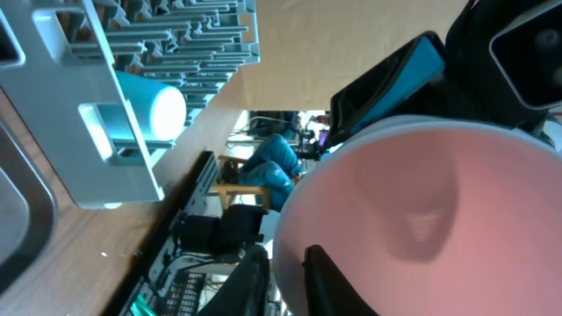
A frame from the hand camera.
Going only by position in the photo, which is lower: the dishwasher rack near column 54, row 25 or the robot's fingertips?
the robot's fingertips
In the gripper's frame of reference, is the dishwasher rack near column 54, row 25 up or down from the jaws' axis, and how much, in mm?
69 mm up
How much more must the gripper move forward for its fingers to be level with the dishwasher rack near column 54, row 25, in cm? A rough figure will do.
16 cm
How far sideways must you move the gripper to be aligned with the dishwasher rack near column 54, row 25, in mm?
168 mm to the left
